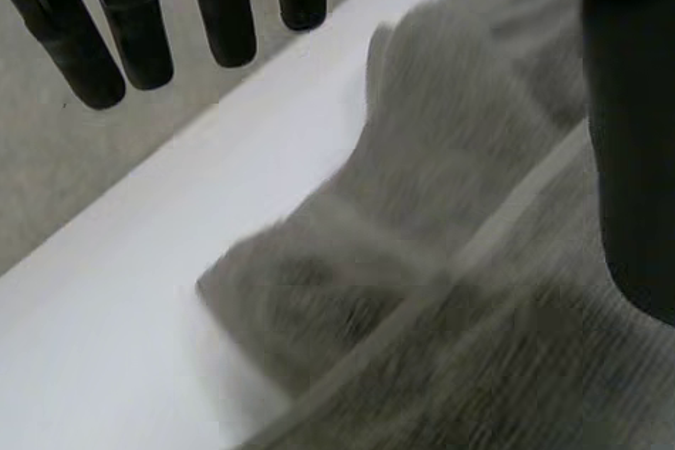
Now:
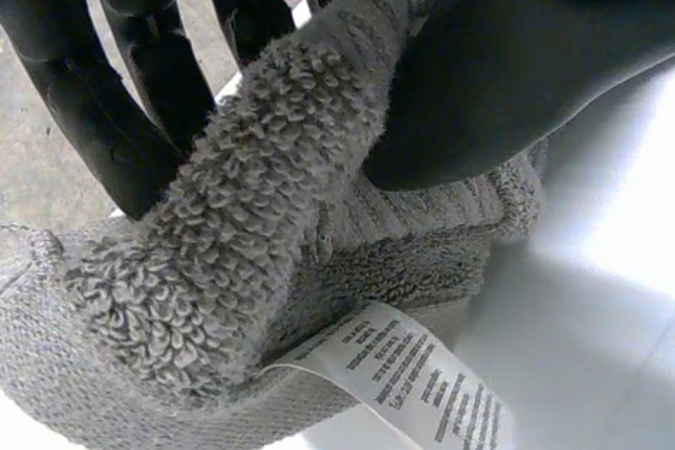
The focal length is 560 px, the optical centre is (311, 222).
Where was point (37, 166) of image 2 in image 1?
[50, 135]
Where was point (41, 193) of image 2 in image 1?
[50, 160]
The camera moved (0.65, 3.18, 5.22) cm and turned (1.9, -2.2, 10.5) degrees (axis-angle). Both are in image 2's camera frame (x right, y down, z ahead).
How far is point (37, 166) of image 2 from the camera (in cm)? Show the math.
Same point in image 1: (50, 135)
Lens distortion: small
With the camera's turn undone = (50, 135) rotated by (-1.9, 2.2, -10.5) degrees = (67, 201)
Shift in y = 201 − 166 = 35 px
Pixels from centre = 201 − 222 = -21 px
Depth = (focal length × move down − pixels from centre × move ahead) ÷ shift = (560 × 3.18 − (-21) × 5.22) ÷ 35 = (1780.8 − (-109.62)) ÷ 35 = 1890.42 ÷ 35 = 54.0 cm
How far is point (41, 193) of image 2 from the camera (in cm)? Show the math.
Same point in image 1: (50, 160)
Lens distortion: small
With the camera's turn undone = (50, 160) rotated by (-1.9, 2.2, -10.5) degrees = (71, 225)
Shift in y = 225 − 193 = 32 px
Pixels from centre = 225 − 222 = 3 px
Depth = (focal length × move down − pixels from centre × move ahead) ÷ shift = (560 × 3.18 − 3 × 5.22) ÷ 32 = (1780.8 − 15.66) ÷ 32 = 1765.14 ÷ 32 = 55.2 cm
